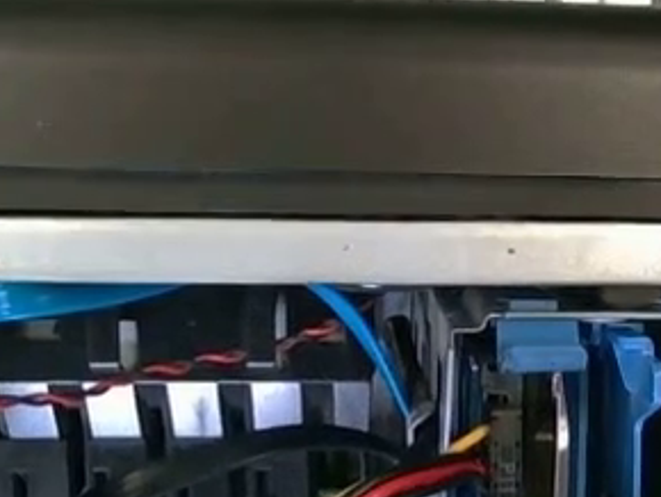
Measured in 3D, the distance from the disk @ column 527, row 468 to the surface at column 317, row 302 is 69 mm.
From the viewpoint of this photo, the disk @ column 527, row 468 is 174 mm away.
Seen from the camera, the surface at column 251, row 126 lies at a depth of 150 mm.
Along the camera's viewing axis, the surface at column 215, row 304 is 219 mm out.
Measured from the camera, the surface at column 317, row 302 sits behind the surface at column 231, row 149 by 69 mm.
